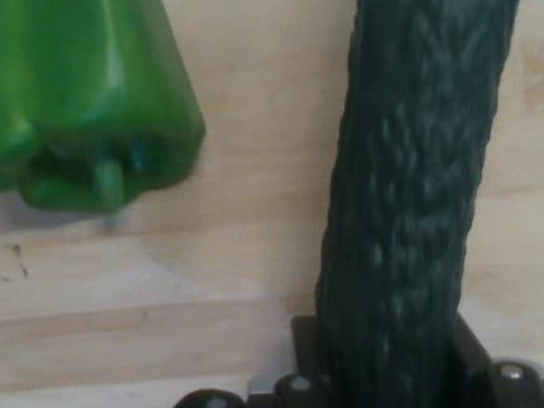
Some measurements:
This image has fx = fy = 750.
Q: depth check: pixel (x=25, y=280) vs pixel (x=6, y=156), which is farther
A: Pixel (x=25, y=280).
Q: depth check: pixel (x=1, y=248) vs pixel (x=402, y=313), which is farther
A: Pixel (x=1, y=248).
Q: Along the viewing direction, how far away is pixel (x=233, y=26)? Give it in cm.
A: About 25.0 cm.
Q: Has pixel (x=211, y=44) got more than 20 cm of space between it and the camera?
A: Yes.
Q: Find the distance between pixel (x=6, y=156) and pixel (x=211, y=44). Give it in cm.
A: About 8.2 cm.
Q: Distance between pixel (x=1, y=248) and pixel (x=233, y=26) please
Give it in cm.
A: About 10.7 cm.
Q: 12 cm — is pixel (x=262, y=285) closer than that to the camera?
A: No.
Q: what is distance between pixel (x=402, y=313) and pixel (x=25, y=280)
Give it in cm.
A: About 14.5 cm.
